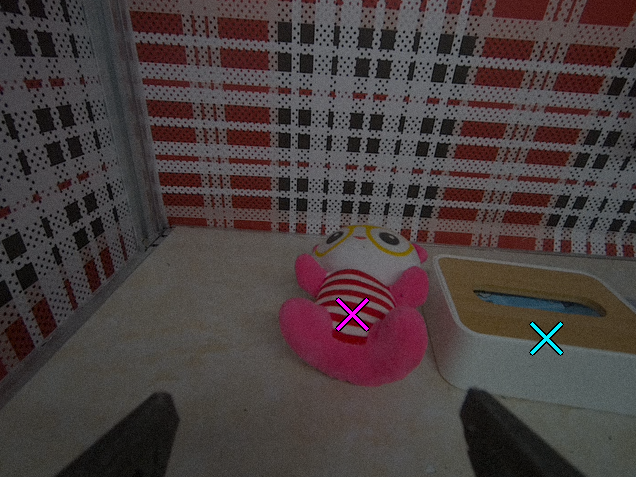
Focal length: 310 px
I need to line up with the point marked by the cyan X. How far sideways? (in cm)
right: 18.6 cm

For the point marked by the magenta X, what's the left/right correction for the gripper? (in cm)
right: 2.9 cm

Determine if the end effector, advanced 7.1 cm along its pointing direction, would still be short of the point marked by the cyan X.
yes

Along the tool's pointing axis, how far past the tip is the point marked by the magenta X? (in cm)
approximately 13.5 cm

